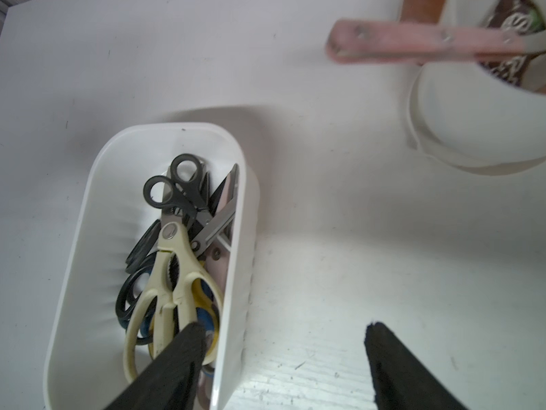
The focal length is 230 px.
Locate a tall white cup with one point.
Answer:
(487,117)

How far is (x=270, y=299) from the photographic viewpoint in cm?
21.5

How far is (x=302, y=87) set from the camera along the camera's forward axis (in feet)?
0.809

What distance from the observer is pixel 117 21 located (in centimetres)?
35.2

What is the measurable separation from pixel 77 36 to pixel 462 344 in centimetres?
60.6

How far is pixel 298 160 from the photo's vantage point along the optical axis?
0.233m

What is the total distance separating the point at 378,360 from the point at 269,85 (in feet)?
0.830

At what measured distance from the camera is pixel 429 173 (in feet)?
0.650

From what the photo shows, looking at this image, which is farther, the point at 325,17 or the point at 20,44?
the point at 20,44

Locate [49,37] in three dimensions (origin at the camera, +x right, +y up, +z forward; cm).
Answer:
(-36.9, 25.8, 39.1)

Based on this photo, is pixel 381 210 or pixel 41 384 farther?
pixel 41 384

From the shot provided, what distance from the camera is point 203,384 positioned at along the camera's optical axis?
21.4 cm

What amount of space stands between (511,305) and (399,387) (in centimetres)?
17.3

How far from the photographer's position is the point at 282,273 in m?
0.217

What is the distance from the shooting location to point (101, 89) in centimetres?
33.3

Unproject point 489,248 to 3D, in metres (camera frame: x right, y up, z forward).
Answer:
(0.173, -0.033, 0.177)

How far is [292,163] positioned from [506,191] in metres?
0.181

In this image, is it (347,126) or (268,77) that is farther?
(268,77)

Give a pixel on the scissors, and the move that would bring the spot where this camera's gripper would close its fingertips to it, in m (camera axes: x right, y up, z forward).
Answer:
(170, 280), offset (-0.098, -0.015, 0.120)
